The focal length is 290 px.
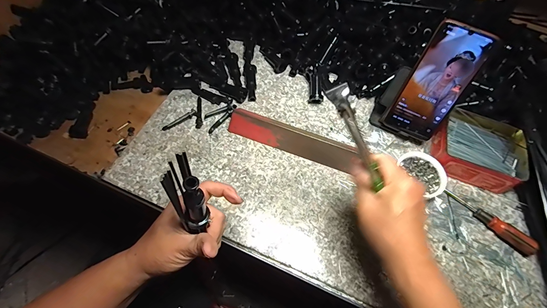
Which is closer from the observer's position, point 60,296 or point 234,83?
point 60,296

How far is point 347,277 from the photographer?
37.4 cm

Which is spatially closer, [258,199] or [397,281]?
[397,281]

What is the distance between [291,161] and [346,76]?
0.188m

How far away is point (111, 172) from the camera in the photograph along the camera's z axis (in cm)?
41.9

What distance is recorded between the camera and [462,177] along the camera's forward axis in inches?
17.74

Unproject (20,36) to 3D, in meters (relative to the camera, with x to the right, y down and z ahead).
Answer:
(-0.413, -0.192, 0.471)

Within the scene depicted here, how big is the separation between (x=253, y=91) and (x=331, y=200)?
0.742ft

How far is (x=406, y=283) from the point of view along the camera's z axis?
269mm

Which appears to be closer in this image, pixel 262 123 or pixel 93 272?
pixel 93 272

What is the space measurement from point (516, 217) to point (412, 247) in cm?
28.1

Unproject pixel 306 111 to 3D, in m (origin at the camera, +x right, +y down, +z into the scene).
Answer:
(0.056, -0.073, 0.499)

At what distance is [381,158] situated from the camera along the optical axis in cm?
31.7

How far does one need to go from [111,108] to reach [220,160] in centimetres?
23.0

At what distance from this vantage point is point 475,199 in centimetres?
44.4

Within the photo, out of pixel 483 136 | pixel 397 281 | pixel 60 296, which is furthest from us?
pixel 483 136

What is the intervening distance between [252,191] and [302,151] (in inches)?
3.87

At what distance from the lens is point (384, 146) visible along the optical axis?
47.7 cm

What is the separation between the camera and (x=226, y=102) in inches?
19.31

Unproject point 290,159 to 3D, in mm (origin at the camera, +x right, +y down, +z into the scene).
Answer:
(26, 8, 452)

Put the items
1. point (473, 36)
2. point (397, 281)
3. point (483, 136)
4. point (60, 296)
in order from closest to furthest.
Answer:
point (397, 281)
point (60, 296)
point (473, 36)
point (483, 136)

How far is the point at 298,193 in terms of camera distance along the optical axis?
0.425m

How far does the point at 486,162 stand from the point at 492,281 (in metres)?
0.170
